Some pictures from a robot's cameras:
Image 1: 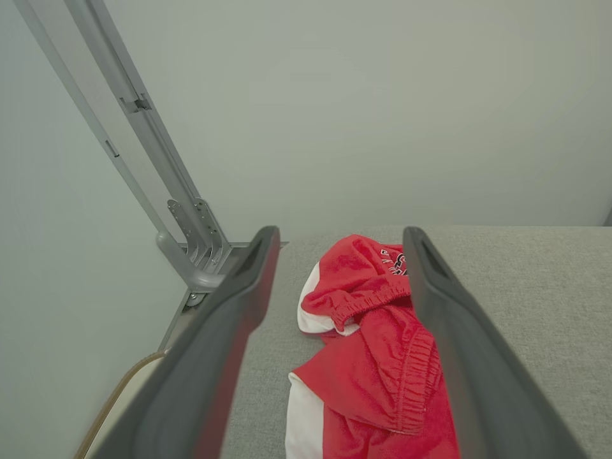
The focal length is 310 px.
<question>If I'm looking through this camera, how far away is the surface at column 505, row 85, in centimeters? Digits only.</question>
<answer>47.8</answer>
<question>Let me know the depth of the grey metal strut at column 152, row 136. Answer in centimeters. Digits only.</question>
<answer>67.2</answer>
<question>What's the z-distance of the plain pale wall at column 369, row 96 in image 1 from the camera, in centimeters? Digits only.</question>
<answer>53.9</answer>
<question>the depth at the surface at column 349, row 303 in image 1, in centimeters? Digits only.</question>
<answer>26.2</answer>
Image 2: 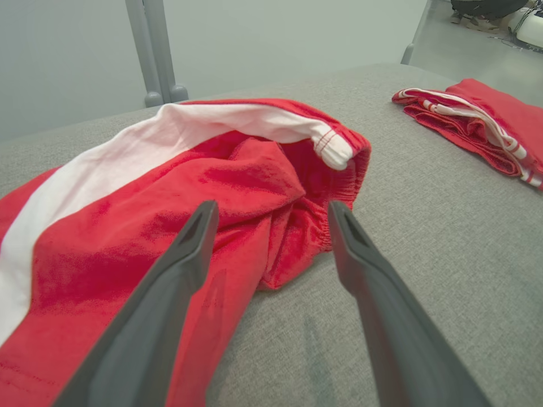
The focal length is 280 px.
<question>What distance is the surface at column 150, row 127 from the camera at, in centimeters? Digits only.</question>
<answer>16.3</answer>
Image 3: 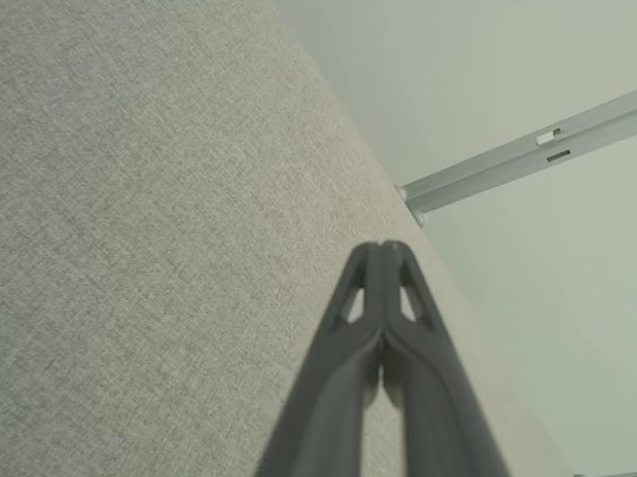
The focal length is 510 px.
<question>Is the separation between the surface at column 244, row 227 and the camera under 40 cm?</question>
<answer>Yes</answer>
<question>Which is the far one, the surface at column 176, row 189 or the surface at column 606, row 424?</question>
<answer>surface at column 606, row 424</answer>
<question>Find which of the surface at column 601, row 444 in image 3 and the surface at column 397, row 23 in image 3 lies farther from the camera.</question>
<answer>surface at column 601, row 444 in image 3</answer>
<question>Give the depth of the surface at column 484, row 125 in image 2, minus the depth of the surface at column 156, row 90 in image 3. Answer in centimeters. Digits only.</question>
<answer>5.0</answer>
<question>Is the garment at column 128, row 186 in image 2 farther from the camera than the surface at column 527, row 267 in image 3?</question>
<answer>No</answer>
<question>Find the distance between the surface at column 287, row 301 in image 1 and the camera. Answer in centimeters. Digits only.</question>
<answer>34.3</answer>
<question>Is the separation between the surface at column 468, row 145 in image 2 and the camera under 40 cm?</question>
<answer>Yes</answer>
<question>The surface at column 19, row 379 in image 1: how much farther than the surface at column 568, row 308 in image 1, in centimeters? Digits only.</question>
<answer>15.2</answer>
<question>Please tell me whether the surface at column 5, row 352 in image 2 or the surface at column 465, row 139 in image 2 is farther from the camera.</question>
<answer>surface at column 465, row 139 in image 2</answer>
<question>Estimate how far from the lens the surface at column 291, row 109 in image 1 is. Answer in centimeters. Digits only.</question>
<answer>58.5</answer>
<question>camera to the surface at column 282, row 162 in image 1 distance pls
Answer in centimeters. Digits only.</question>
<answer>66.7</answer>
